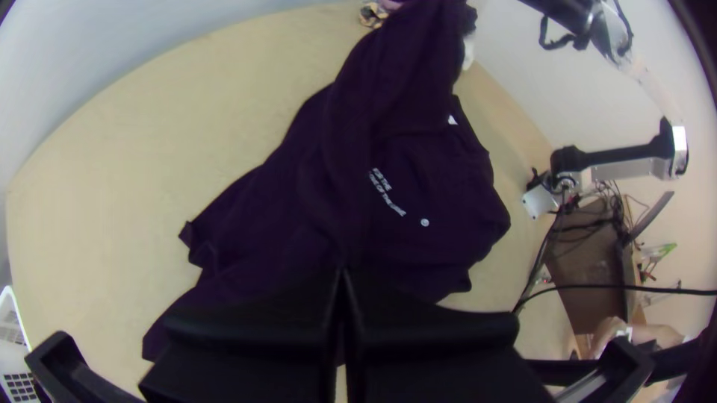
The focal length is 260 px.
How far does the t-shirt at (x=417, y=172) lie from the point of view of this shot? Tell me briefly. Somewhere near 34.4 centimeters.
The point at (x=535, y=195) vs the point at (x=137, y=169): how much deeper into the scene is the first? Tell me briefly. Close to 11.6 centimeters.
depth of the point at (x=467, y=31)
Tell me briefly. Around 44.4 centimeters.
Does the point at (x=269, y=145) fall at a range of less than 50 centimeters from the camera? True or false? true
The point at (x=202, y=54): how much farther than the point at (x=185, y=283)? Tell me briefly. About 12.8 centimeters further away.
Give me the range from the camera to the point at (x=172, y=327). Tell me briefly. Roughly 3.7 centimeters.
